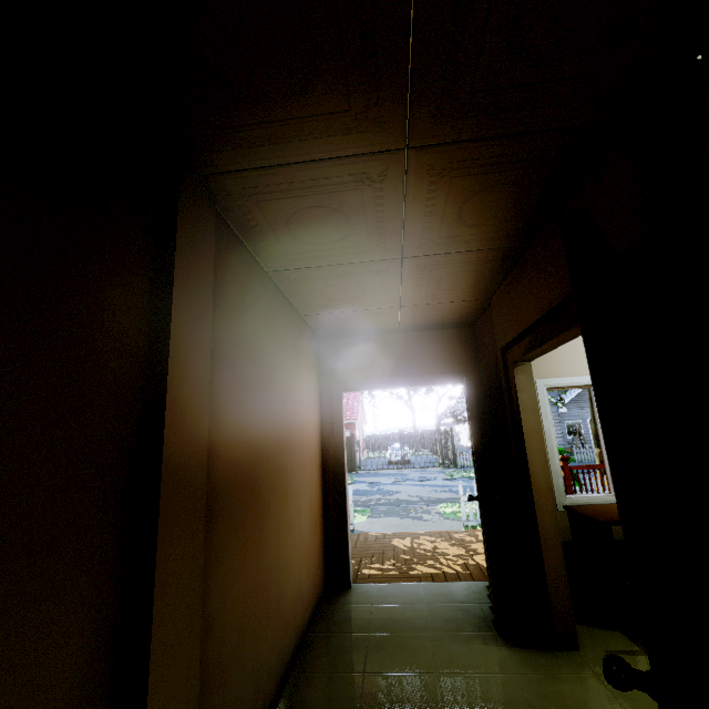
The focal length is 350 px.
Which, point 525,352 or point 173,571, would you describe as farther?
point 525,352

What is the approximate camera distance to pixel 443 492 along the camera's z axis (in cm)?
1534

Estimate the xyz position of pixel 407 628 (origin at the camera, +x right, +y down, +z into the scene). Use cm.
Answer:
(44, 229, 296)

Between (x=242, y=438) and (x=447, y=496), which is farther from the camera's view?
(x=447, y=496)

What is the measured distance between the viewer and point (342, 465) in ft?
13.4

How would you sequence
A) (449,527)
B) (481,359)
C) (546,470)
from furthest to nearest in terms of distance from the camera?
(449,527) → (481,359) → (546,470)

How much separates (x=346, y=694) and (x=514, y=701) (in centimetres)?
102

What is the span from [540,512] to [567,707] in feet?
3.59

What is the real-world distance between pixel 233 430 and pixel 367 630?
2.31 m

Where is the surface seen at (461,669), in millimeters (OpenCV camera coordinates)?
(727, 2145, 2412)

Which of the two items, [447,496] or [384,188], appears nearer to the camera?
[384,188]

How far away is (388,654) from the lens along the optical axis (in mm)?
2627

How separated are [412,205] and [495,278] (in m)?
1.35

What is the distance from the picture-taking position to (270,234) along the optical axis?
2.14 metres

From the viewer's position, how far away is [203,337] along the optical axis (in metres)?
1.55

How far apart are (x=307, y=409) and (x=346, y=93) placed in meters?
2.76

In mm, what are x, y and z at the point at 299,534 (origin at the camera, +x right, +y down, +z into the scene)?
(-457, 1499, 2951)

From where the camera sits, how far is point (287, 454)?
2.79 metres

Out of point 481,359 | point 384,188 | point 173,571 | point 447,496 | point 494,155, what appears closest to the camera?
point 173,571

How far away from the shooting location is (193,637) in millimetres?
1312

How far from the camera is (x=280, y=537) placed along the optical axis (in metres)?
2.49

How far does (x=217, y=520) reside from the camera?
1.65 metres

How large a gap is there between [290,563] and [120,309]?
231 centimetres
